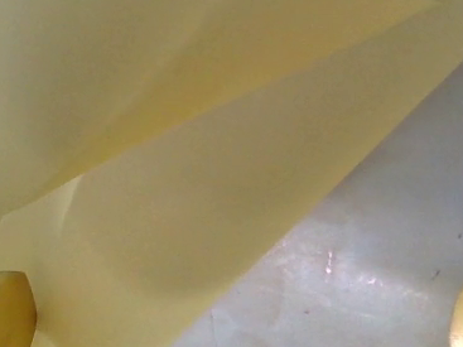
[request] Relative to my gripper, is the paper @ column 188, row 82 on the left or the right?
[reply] Confirmed: left.
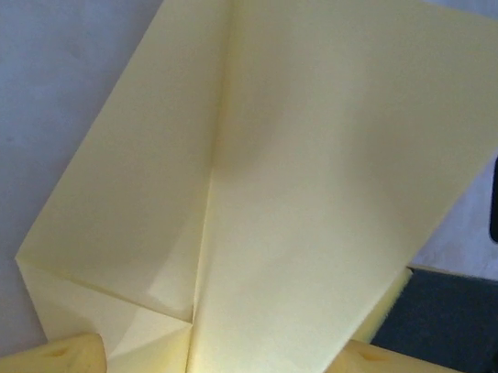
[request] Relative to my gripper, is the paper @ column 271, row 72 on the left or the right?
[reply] Confirmed: right.
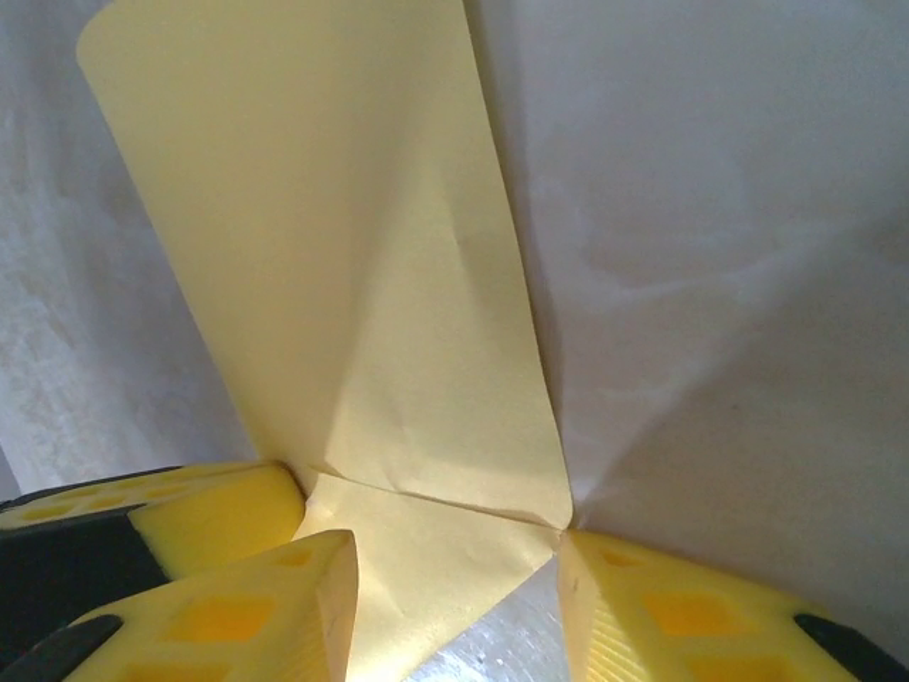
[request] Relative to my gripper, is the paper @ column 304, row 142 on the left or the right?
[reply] Confirmed: left.
